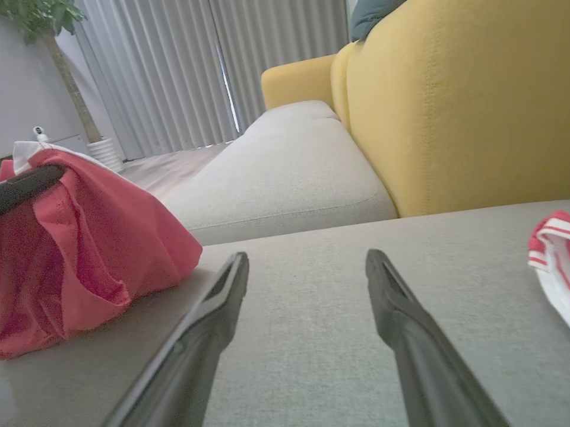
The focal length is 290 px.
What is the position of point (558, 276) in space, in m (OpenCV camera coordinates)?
(0.189, 0.043, 0.184)

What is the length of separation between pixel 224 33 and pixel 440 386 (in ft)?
12.788

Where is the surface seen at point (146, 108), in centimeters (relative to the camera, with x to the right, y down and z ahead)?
(-165.6, -126.2, 372.0)

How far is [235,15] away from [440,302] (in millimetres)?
3790

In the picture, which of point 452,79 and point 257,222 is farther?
point 257,222

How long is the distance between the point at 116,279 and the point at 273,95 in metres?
2.699

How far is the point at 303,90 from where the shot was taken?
263.9cm

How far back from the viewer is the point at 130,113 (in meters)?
3.761

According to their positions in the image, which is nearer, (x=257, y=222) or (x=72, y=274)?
(x=72, y=274)

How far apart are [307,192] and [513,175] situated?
35.4 cm

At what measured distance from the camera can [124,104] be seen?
3723 millimetres

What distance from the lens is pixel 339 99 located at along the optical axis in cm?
170.6

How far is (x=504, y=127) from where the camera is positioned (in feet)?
1.351

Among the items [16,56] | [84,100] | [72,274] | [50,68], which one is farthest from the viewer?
[84,100]

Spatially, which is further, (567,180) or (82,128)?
(82,128)

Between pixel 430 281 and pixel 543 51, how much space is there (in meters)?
0.370

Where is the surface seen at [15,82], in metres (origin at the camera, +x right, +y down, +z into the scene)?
(-2.294, -1.119, 2.616)

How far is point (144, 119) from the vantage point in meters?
3.780

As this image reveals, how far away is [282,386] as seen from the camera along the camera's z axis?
0.185 m

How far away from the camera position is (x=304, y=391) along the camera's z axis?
179 mm

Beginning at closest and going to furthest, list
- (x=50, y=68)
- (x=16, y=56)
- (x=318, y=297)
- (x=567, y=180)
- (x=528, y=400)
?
1. (x=528, y=400)
2. (x=318, y=297)
3. (x=567, y=180)
4. (x=16, y=56)
5. (x=50, y=68)

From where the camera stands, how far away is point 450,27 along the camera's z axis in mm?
391

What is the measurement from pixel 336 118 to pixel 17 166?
1.520 metres
